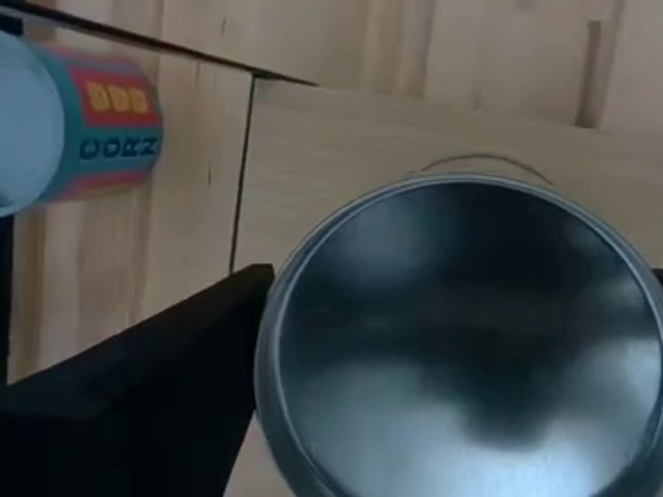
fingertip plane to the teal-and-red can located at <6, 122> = 3.9 inches
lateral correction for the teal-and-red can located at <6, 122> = Left
